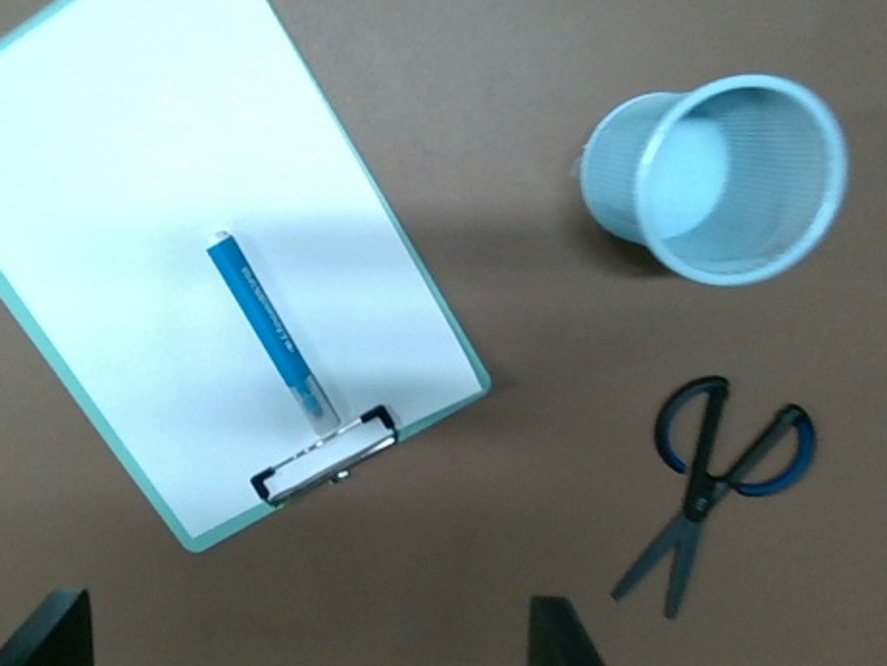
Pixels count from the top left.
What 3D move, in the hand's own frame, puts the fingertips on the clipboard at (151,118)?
left 105 millimetres / up 154 millimetres / forward 266 millimetres

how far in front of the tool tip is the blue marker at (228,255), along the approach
approx. 262 millimetres

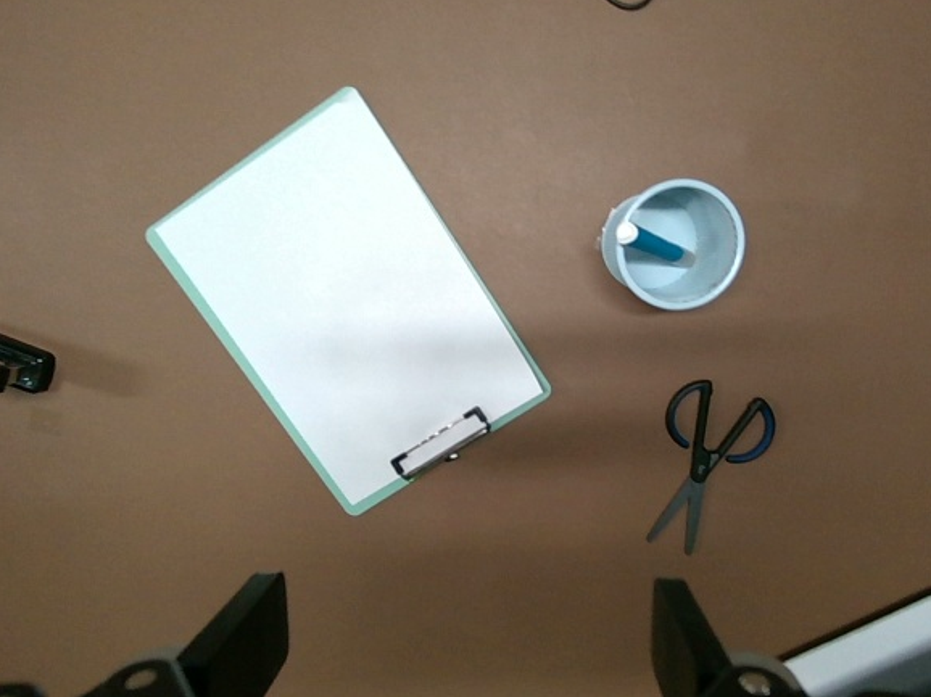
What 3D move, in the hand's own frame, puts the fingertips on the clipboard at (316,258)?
left 156 millimetres / up 109 millimetres / forward 385 millimetres

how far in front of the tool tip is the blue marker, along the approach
approx. 263 millimetres

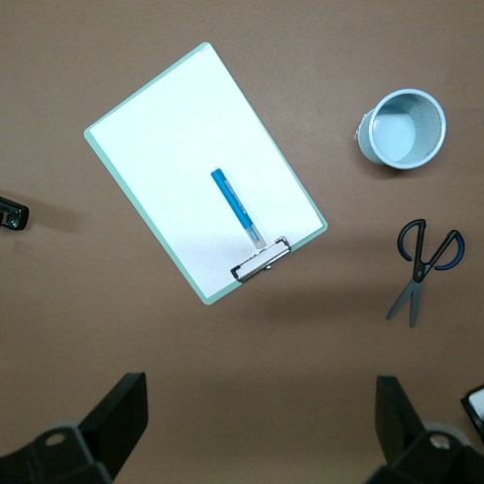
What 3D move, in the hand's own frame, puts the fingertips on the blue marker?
left 69 millimetres / up 80 millimetres / forward 399 millimetres

